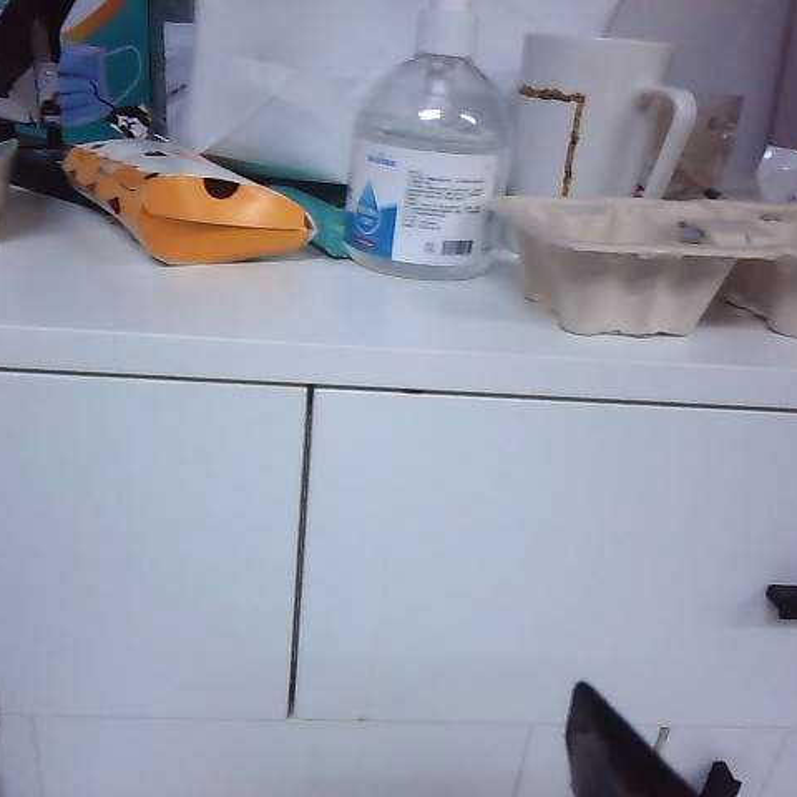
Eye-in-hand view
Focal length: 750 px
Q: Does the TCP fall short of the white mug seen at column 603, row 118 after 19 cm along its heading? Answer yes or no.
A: Yes.
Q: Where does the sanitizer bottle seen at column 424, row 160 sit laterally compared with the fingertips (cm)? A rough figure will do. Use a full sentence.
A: Taken left-right from the claw, the sanitizer bottle seen at column 424, row 160 is located 4 cm right.
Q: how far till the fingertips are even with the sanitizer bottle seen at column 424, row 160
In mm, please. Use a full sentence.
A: Measured along the approach axis, the fingertips are short of the sanitizer bottle seen at column 424, row 160 by 312 mm.
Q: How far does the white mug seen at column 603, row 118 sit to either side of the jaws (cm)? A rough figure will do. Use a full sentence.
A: With respect to the gripper tips, the lateral displacement of the white mug seen at column 603, row 118 is 14 cm right.
